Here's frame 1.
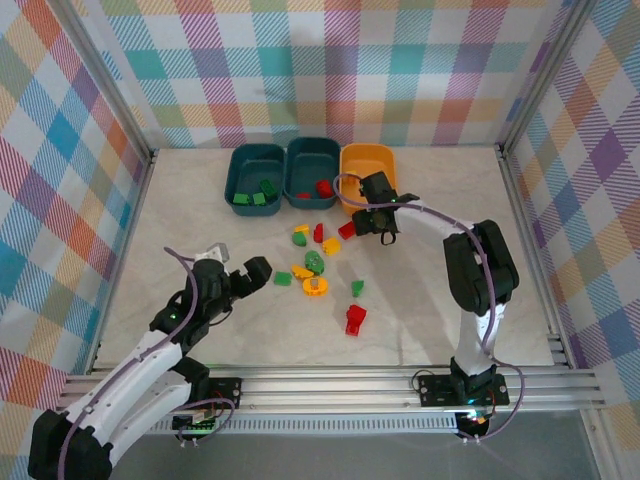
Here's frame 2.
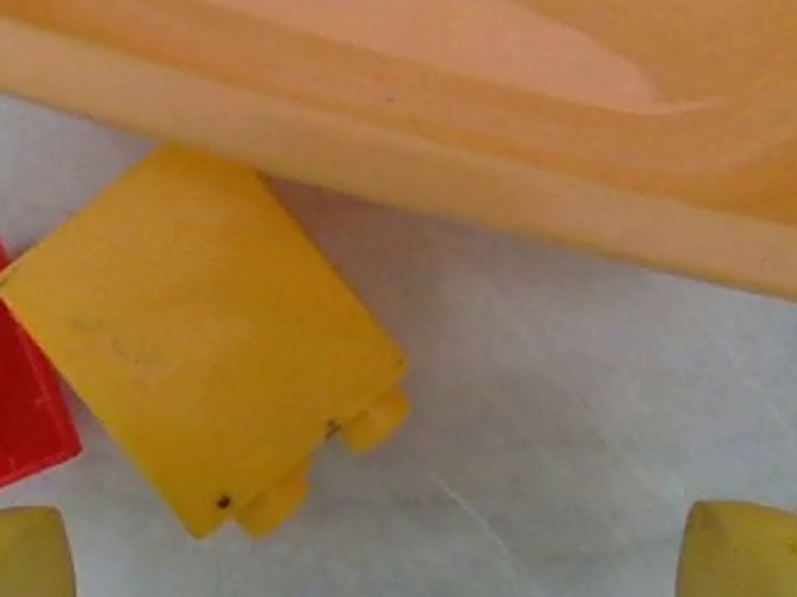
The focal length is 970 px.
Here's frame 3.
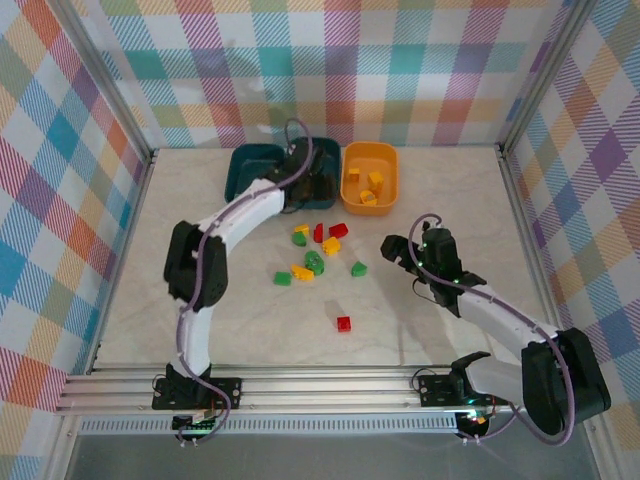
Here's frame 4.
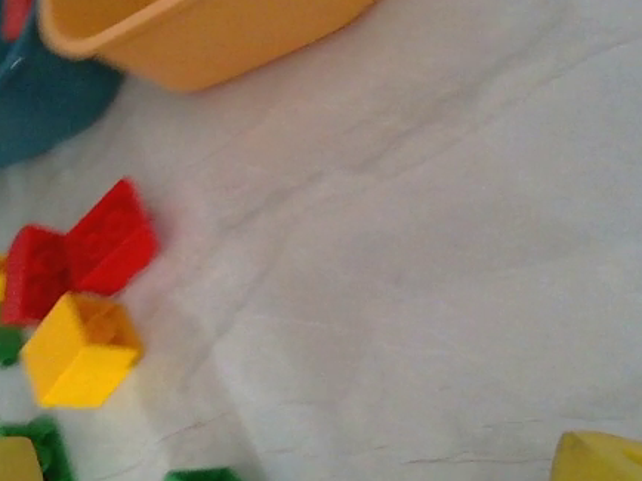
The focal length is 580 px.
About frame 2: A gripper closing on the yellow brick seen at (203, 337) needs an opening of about 3.2 cm.
